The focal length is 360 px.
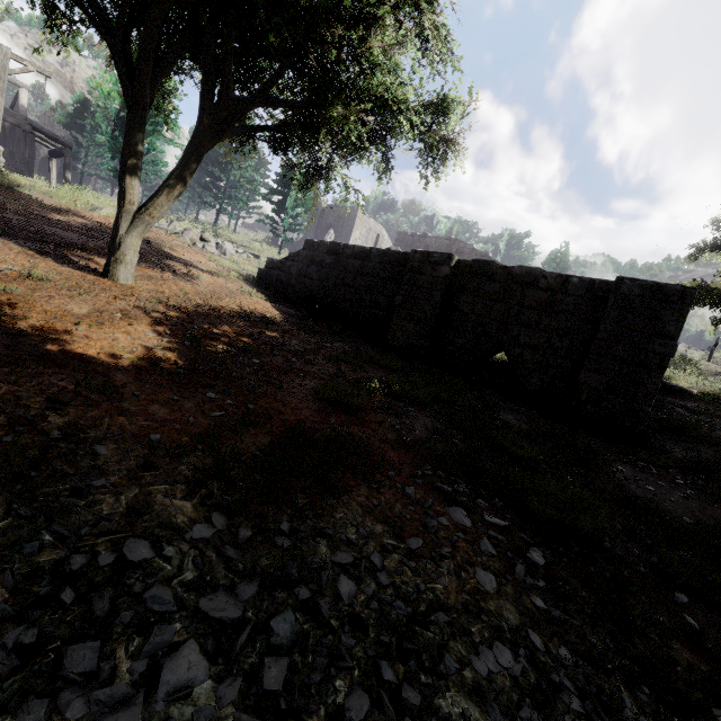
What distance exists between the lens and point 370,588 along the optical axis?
2467 millimetres

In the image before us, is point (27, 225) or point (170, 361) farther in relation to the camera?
point (27, 225)

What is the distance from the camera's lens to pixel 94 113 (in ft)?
108

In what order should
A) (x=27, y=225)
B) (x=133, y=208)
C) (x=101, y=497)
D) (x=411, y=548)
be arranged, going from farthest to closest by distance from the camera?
1. (x=27, y=225)
2. (x=133, y=208)
3. (x=411, y=548)
4. (x=101, y=497)

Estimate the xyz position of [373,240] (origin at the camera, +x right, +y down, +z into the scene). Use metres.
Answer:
(1.44, -13.30, 39.97)

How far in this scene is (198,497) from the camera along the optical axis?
2.83 metres

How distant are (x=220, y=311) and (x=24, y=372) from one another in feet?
14.3

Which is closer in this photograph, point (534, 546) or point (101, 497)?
point (101, 497)

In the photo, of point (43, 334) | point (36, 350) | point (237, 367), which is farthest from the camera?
point (237, 367)

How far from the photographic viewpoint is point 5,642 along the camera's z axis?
1600 mm

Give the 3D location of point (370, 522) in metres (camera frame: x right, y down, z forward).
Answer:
(0.08, 1.41, 3.13)

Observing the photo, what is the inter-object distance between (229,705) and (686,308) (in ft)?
29.0

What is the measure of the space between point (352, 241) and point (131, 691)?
37.3 m

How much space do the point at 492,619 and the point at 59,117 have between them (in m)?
46.1

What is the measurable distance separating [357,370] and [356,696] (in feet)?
19.0

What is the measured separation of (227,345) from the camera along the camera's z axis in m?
6.33

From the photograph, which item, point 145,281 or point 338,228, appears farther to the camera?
point 338,228

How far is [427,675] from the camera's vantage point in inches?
80.1

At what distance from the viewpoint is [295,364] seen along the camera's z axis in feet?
21.7

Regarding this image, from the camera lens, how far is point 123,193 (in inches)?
273

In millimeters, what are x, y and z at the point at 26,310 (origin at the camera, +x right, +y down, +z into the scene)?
(-4365, -655, 4711)

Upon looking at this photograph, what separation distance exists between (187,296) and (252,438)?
5332 mm

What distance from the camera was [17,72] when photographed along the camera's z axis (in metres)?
14.1
